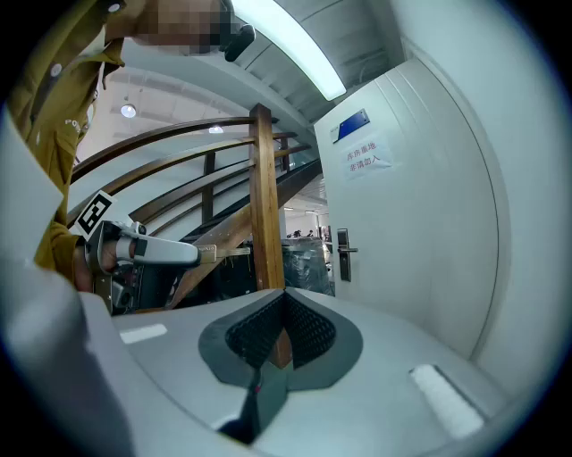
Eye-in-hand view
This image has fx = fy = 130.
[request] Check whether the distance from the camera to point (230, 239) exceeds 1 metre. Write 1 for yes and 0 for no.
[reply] 0
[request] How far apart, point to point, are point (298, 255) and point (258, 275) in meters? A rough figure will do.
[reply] 0.58
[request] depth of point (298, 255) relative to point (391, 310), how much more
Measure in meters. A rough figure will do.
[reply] 0.86
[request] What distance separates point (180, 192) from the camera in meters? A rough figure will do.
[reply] 0.57
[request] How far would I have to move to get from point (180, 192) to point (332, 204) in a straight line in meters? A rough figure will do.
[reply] 0.89
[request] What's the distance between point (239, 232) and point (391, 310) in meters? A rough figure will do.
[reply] 1.03
